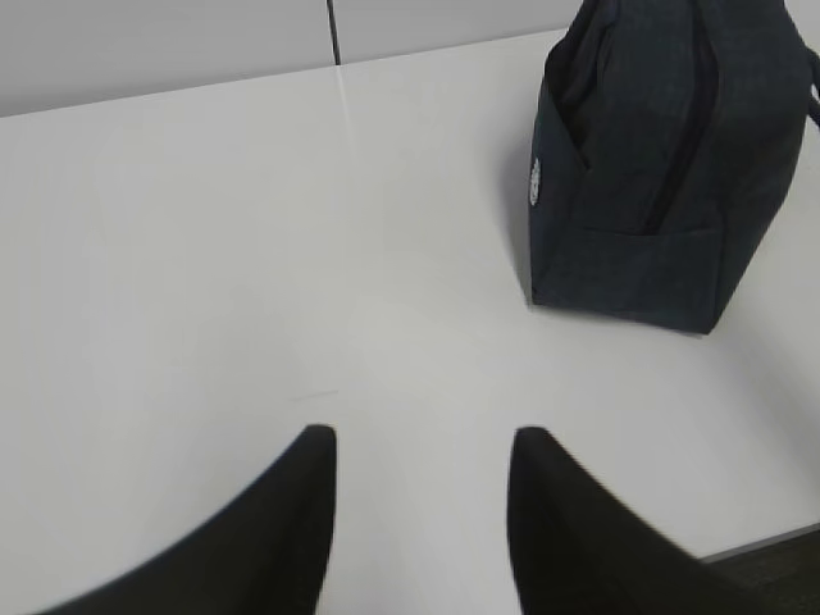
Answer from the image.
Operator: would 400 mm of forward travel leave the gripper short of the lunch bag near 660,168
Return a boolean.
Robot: false
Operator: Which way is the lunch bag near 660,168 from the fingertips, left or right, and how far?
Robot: right: 14.0 cm
